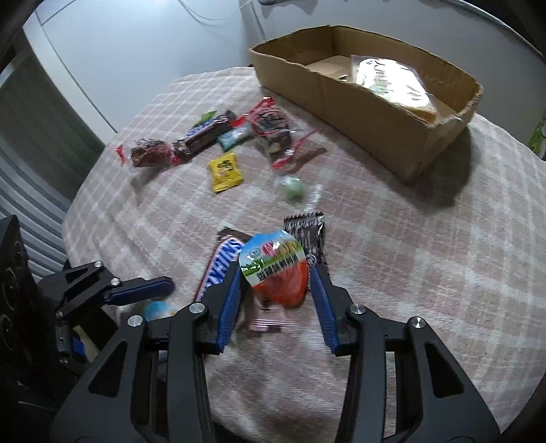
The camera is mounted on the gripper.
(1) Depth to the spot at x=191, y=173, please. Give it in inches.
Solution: 8.2 in.
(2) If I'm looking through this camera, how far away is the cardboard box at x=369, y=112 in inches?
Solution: 5.1 in.
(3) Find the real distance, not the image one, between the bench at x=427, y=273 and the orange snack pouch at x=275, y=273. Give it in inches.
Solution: 4.1 in.
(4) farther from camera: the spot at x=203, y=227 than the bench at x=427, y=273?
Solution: Yes.
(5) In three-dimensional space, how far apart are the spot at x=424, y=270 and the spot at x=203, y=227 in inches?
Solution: 6.8 in.
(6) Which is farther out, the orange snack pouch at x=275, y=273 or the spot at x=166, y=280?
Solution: The spot at x=166, y=280.
